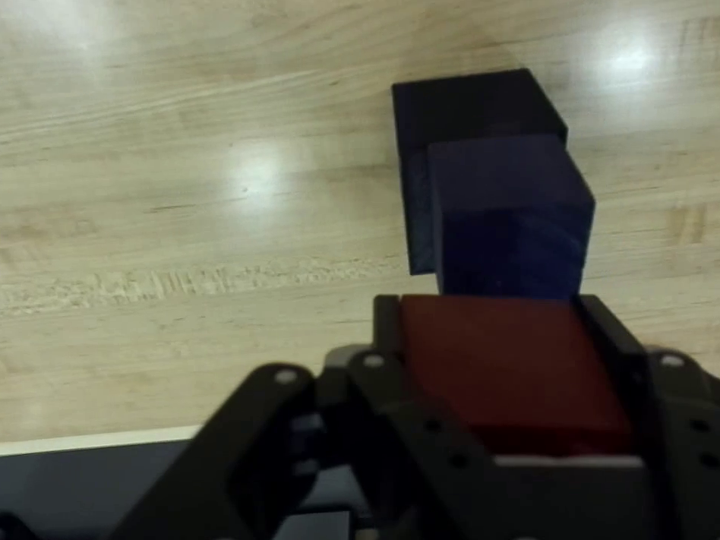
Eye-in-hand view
**Give me the range from the camera to the red block at (508, 367). (in metres) Number only.**
0.131

**Give me the range from the camera to the spot at pixel (297, 63). (in metres) Number only.**
0.264

**Give me the range from the camera to the spot at pixel (270, 260). (in metres) Number only.**
0.341

**Give me the range from the camera to the spot at pixel (603, 61). (in metres) Number only.**
0.260

**Give me the range from the camera to the spot at pixel (598, 505). (in metres) Number only.**
0.084

**Give me the range from the camera to the spot at pixel (109, 113). (in metres) Number only.**
0.283

